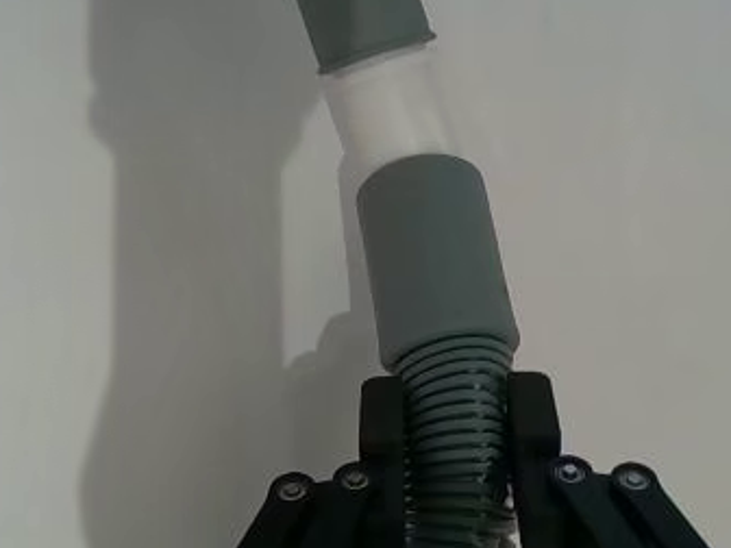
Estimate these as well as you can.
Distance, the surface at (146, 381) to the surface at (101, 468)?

2.3 centimetres

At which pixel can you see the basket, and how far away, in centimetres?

No basket in view, so I can't say.

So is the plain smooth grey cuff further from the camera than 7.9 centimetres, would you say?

yes

